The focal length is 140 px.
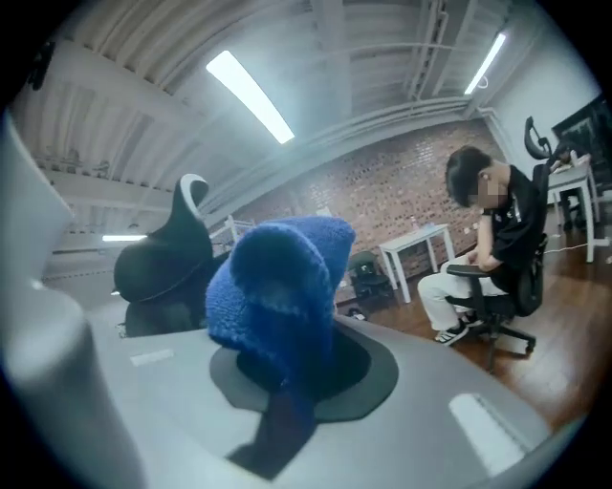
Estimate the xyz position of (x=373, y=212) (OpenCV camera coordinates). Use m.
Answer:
(0.993, -0.453, 2.025)

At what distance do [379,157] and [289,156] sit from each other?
1.408 meters

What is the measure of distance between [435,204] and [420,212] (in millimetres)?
310

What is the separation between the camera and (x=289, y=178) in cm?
232.5

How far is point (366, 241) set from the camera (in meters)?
2.072

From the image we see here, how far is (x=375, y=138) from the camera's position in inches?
75.06

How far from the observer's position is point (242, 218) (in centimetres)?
265.8

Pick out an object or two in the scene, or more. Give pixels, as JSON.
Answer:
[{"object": "blue cloth", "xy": [277, 283]}]

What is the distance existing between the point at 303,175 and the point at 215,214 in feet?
6.792

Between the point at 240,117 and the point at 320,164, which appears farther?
the point at 320,164

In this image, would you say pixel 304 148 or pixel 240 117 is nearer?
pixel 240 117

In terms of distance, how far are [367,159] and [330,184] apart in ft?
2.413

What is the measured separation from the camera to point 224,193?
2.294 meters

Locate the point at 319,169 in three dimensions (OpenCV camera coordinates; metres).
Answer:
(0.211, -1.203, 2.215)

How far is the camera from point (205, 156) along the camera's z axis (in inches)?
68.63

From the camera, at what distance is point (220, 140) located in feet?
4.634

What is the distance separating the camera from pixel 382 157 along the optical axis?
6.321 ft
